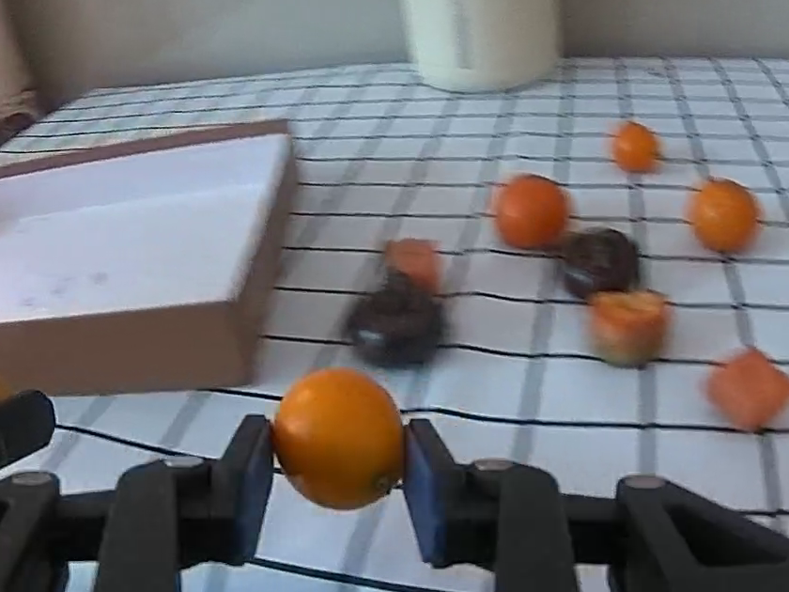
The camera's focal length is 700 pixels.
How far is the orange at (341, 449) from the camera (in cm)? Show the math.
Real size ≈ 3.0 cm
Edge pixels: (326, 368), (352, 510)
Apparent size = √((352 - 326)² + (510 - 368)²) = 144 px
Distance = focal length × real size / apparent size = 700 × 3.0 / 144 = 14.6 cm
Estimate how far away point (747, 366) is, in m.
0.221
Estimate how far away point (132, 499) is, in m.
0.084
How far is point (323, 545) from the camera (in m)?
0.225
